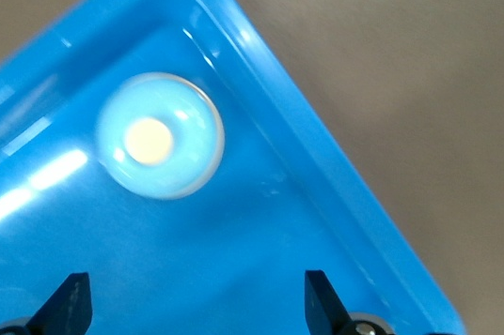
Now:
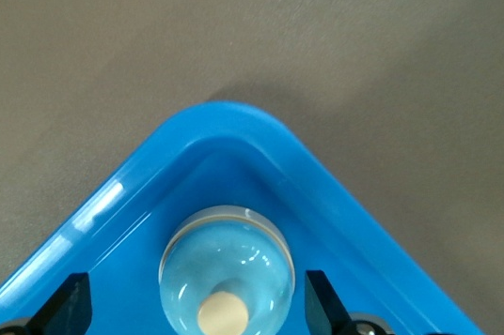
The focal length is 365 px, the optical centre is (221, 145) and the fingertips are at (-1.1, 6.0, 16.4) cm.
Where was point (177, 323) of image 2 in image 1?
[107, 152]
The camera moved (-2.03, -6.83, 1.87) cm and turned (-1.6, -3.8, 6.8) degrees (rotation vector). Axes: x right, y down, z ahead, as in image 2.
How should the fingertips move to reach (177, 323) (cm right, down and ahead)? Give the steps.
Same point in image 1: (107, 152)
Lens distortion: small
With the camera's turn undone = (107, 152) rotated by (1.6, 3.8, -6.8) degrees = (134, 154)
Parallax in y = 154 − 323 = -169 px
Pixels from centre = 154 − 145 = 9 px
Depth = (focal length × move down − pixels from centre × move ahead) / parallax = (365 × (-6.83) − 9 × 1.87) / (-169) = (-2492.95 − 16.83) / (-169) = -2509.78 / (-169) = 14.9 cm
Right of the camera = (x − centre x) × depth / focal length = (177 − 221) × 14.9 / 365 = -1.8 cm
Down from the camera = (y − centre y) × depth / focal length = (323 − 145) × 14.9 / 365 = 7.3 cm
From the fingertips = (right, down, depth) − fingertips = (-1.8, 7.3, 14.9) − (-1.1, 6.0, 16.4) = (-0.7, 1.3, -1.5) cm
Is that point where the fingertips would close? maybe
